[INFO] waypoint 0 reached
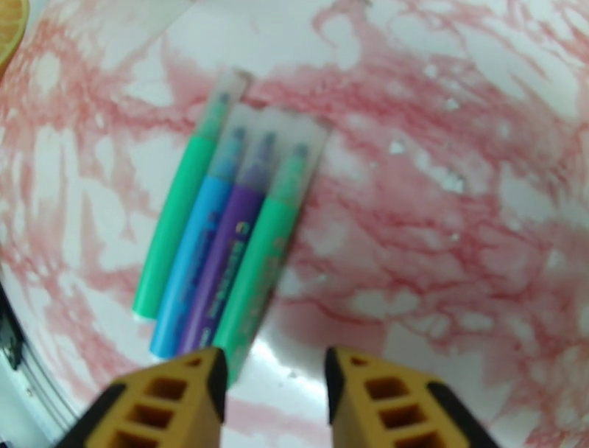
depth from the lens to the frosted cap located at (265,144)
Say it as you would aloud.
Thirteen centimetres.

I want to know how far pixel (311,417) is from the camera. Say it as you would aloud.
Twelve centimetres.

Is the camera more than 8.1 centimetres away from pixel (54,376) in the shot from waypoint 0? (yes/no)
Yes.

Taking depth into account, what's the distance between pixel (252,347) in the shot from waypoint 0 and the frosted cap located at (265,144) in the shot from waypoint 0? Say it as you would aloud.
Nine centimetres.

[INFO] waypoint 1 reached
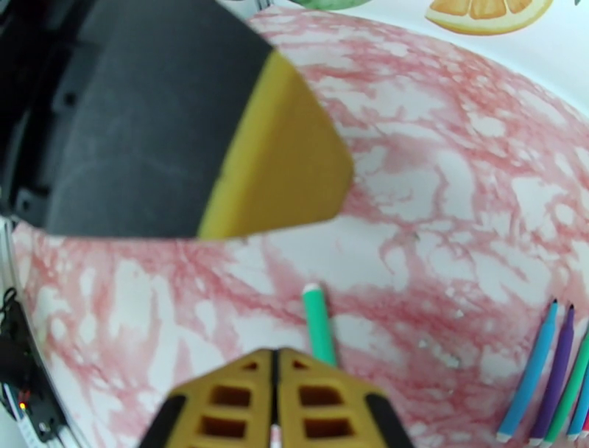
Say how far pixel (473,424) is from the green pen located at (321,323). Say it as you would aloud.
Fifteen centimetres.

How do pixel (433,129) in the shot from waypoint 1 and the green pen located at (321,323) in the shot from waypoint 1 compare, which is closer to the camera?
The green pen located at (321,323) in the shot from waypoint 1.

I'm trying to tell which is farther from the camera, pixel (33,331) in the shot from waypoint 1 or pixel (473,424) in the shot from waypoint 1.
Pixel (33,331) in the shot from waypoint 1.

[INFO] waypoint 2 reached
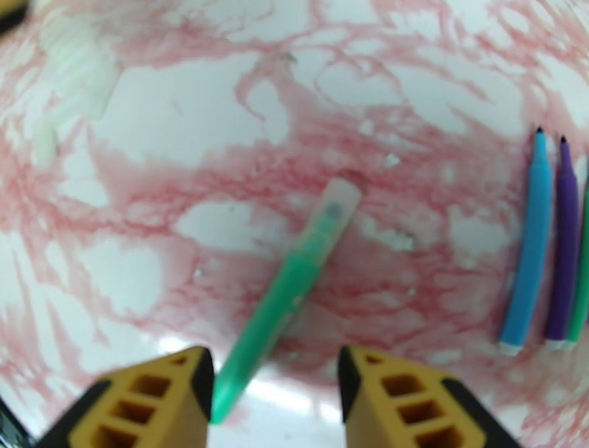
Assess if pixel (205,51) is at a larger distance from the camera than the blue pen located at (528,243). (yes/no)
Yes.

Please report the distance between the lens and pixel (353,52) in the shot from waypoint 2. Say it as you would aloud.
Fourteen centimetres.

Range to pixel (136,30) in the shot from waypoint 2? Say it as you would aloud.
Sixteen centimetres.

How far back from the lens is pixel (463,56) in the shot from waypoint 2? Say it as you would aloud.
Thirteen centimetres.

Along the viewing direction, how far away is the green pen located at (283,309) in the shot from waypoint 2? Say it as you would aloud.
Twelve centimetres.

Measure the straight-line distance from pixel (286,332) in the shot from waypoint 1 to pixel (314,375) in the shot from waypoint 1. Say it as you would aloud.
Fifteen centimetres.

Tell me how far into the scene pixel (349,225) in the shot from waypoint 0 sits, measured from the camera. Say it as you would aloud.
Thirteen centimetres.

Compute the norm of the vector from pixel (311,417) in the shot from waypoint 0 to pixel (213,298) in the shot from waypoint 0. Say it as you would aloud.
Eight centimetres.

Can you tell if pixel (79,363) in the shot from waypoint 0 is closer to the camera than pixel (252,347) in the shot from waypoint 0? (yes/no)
No.

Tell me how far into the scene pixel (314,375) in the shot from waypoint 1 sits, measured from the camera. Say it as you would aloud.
Seven centimetres.

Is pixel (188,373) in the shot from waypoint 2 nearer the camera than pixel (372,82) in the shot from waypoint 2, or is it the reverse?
Pixel (188,373) in the shot from waypoint 2.

